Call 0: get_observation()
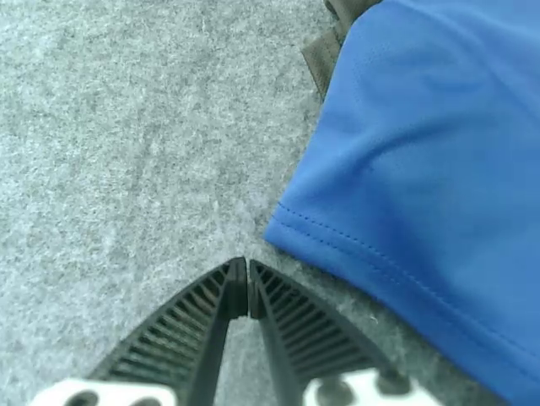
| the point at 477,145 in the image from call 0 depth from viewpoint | 128 mm |
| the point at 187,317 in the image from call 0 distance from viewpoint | 100 mm |
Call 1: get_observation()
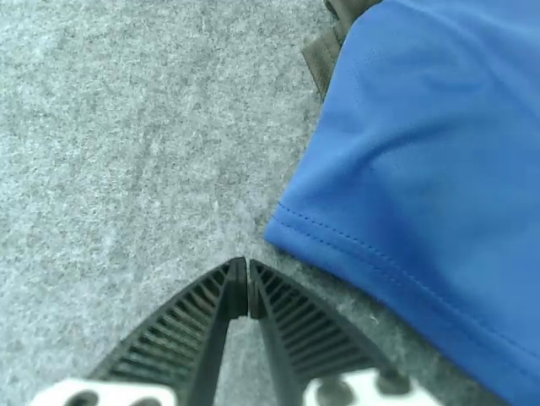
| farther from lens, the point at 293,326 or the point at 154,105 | the point at 154,105 |
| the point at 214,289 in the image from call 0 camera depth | 115 mm |
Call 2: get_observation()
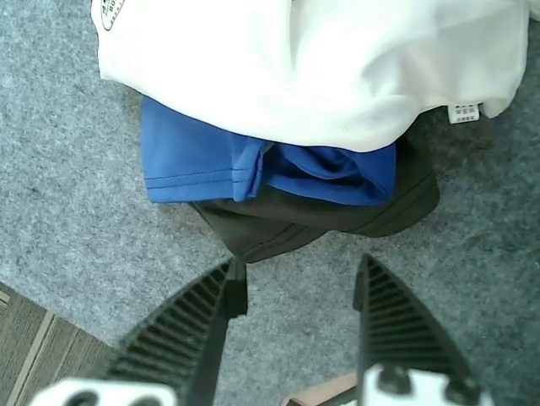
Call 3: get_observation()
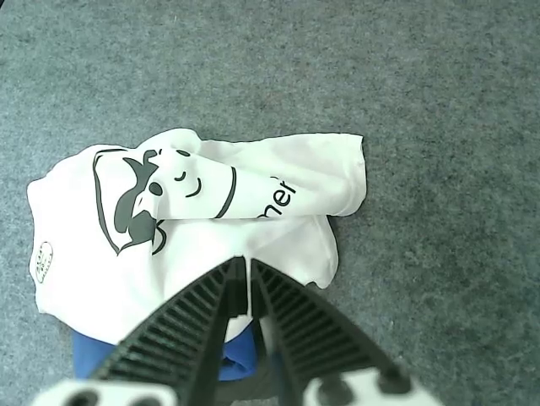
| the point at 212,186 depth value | 261 mm |
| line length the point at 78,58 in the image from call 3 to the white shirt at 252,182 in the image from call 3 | 236 mm |
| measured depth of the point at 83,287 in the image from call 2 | 254 mm |
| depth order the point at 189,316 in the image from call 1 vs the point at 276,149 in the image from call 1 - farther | the point at 276,149 in the image from call 1 |
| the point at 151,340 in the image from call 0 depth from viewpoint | 93 mm |
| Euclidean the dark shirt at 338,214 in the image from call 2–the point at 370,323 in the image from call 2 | 104 mm |
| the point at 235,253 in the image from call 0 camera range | 167 mm |
